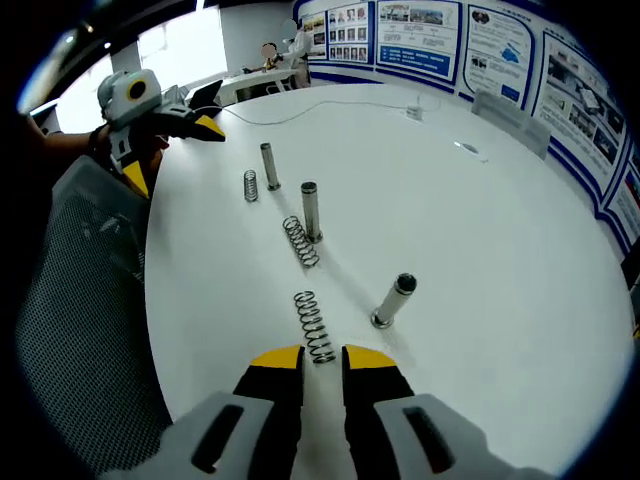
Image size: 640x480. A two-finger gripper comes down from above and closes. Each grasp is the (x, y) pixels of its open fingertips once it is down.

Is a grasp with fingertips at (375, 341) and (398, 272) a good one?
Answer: Yes

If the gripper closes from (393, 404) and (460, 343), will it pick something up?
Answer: No

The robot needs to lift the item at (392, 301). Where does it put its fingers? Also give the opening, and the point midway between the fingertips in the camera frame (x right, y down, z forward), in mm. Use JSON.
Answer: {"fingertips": [[375, 295], [406, 318]], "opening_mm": 24, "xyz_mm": [40, 36, 119]}

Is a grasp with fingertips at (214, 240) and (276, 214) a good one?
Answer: No

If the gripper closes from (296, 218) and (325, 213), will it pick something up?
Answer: Yes

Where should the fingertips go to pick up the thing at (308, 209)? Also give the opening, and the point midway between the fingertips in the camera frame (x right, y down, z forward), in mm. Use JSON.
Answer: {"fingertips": [[291, 221], [328, 208]], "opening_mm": 33, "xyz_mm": [-11, -26, 170]}

